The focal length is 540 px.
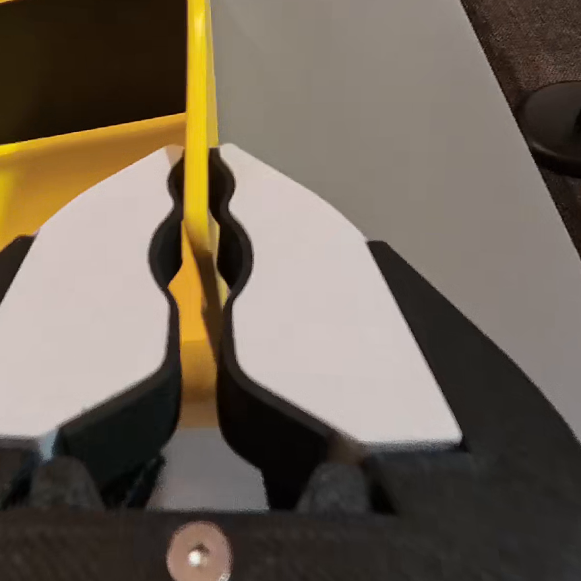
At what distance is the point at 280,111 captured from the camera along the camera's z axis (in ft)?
0.816

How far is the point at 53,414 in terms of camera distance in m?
0.067

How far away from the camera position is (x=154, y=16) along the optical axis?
19.2 centimetres

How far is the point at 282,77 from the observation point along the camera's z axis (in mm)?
259

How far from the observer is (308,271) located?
0.092 m

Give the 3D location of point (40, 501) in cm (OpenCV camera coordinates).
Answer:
(-2.7, 2.2, 6.0)

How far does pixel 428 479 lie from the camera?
70mm

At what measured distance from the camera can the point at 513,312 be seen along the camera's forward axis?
194 millimetres

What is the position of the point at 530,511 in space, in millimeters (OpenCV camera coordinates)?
(25, 22, 69)

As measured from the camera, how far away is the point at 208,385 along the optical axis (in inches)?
5.75

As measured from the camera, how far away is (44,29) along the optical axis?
0.190 m
